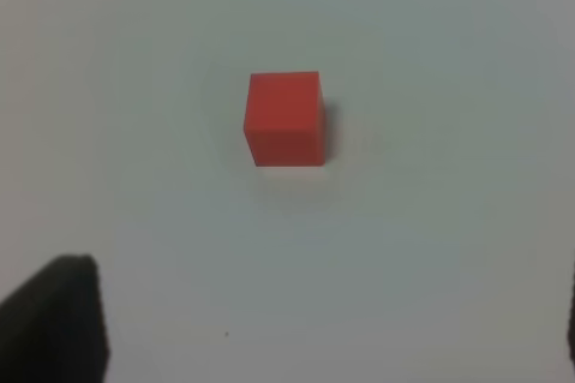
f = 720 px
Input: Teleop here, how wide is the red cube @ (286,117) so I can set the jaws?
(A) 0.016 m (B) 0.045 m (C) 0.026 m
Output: B
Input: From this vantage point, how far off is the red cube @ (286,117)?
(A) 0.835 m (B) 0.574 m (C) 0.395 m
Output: C
